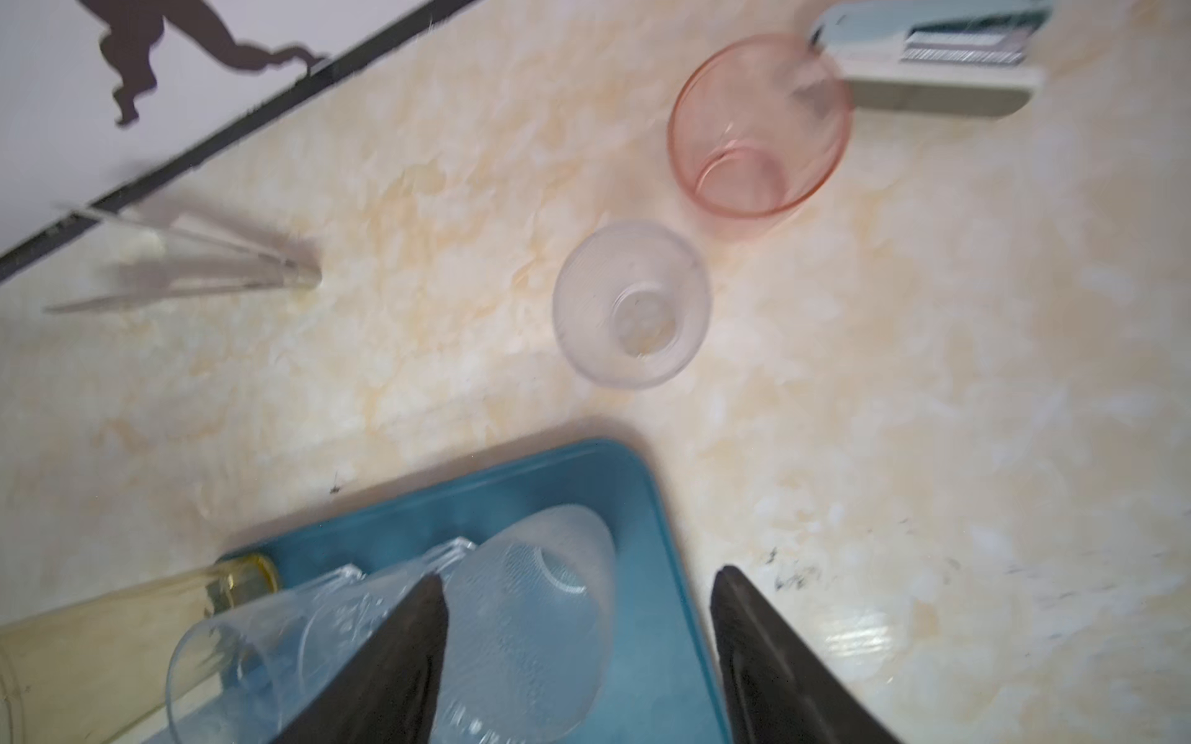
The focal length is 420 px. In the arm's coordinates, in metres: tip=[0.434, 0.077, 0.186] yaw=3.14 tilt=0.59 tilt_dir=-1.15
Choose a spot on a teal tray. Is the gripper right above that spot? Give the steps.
Teal tray: pixel (659, 701)
Where the gripper would land: (656, 465)
Gap right in the image ≈ 0.001 m
Gap up in the image ≈ -0.135 m
Image right, in the arm's axes = (cos(yaw), sin(yaw)) = (cos(3.14), sin(3.14)) = (-1.000, 0.002)
Image up, in the arm's axes = (-sin(yaw), cos(yaw)) = (-0.002, -1.000)
Move = gap right × image right + gap up × image up = 0.001 × (-1.000, 0.002) + (-0.135) × (-0.002, -1.000) = (-0.001, 0.135) m
New position = tip + move = (0.434, 0.077) + (-0.001, 0.135) = (0.433, 0.212) m
Length of the move = √((-0.001)² + 0.135²) = 0.135 m
Lined up (within 0.02 m)? 0.135 ≥ 0.02, so no
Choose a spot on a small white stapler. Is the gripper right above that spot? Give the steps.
Small white stapler: pixel (924, 55)
Where the gripper would land: (656, 465)
Gap right in the image ≈ 0.139 m
Gap up in the image ≈ 0.201 m
Image right, in the arm's axes = (cos(yaw), sin(yaw)) = (cos(3.14), sin(3.14)) = (-1.000, 0.002)
Image up, in the arm's axes = (-sin(yaw), cos(yaw)) = (-0.002, -1.000)
Move = gap right × image right + gap up × image up = 0.139 × (-1.000, 0.002) + 0.201 × (-0.002, -1.000) = (-0.139, -0.201) m
New position = tip + move = (0.434, 0.077) + (-0.139, -0.201) = (0.295, -0.124) m
Length of the move = √((-0.139)² + (-0.201)²) = 0.244 m
Lined up (within 0.02 m)? 0.244 ≥ 0.02, so no
